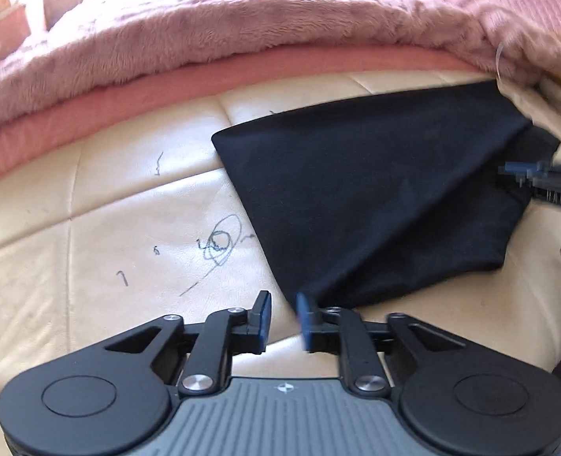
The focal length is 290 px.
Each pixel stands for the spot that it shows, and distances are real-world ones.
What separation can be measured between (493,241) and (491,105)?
0.892 ft

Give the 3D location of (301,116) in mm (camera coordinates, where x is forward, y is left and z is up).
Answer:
(310, -23, 124)

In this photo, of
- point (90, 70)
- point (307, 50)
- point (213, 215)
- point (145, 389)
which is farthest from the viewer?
point (307, 50)

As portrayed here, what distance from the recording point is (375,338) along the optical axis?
0.294 ft

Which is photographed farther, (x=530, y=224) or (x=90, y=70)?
(x=90, y=70)

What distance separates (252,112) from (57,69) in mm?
330

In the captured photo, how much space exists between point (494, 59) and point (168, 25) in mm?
707

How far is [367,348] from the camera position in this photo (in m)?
0.075

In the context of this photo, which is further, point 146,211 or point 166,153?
point 166,153

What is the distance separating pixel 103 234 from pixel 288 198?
0.575ft

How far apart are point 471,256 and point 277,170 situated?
194mm

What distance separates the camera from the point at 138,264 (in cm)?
22.1

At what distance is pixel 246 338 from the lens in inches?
3.79

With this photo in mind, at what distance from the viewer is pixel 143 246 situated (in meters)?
0.231

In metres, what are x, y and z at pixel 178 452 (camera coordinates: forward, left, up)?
(0.038, 0.018, -0.040)

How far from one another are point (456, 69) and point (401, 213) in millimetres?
484

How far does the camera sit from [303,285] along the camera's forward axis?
0.206m

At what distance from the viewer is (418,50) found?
494mm

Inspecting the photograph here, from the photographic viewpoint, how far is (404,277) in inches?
8.22

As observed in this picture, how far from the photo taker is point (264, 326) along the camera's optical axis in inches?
4.26

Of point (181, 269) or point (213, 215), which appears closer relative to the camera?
point (181, 269)

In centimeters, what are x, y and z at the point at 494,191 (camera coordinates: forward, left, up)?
(26.0, -23.6, 4.0)

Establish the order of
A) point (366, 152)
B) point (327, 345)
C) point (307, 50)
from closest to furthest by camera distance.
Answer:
1. point (327, 345)
2. point (366, 152)
3. point (307, 50)
